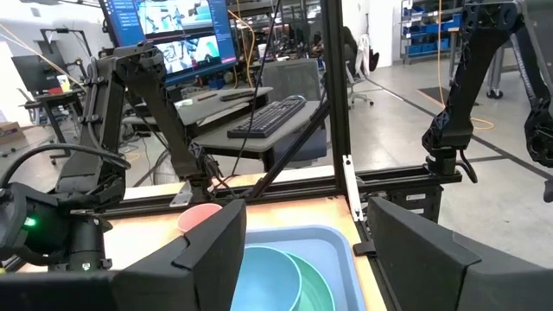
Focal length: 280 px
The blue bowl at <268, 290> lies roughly 35 cm from the fingertips.
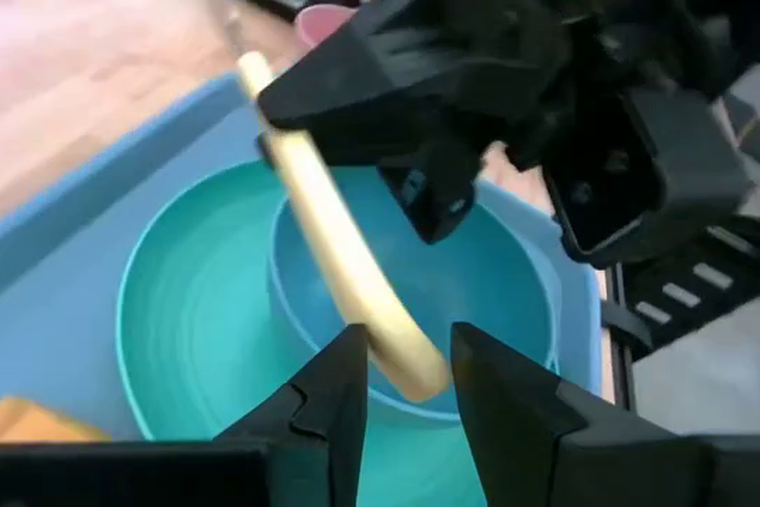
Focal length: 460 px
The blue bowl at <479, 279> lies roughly 17 cm from the fingertips.
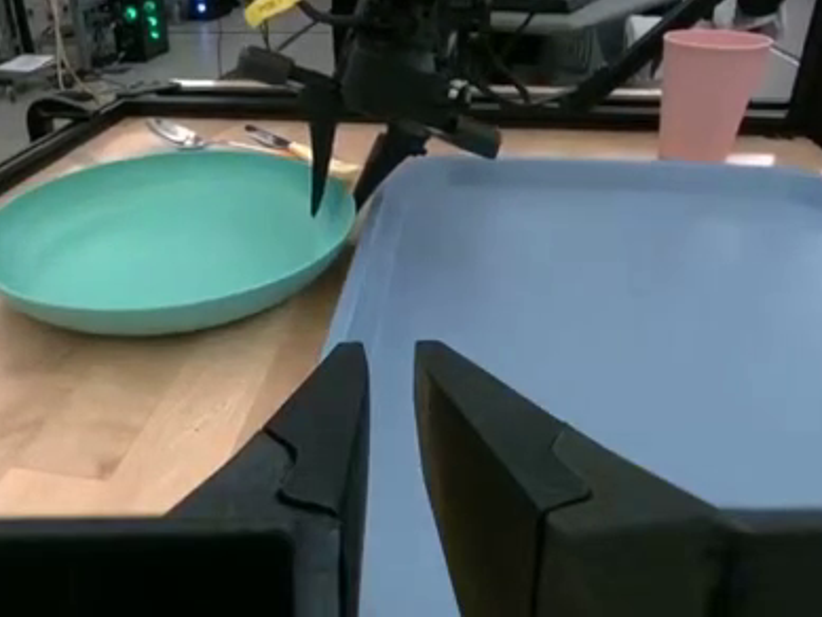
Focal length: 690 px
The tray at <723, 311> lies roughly 37 cm from the fingertips.
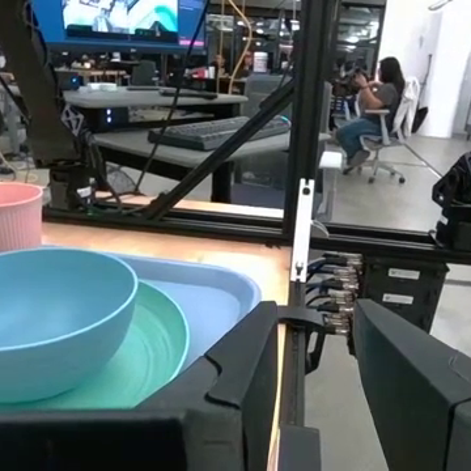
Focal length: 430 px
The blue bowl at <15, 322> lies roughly 33 cm from the fingertips.
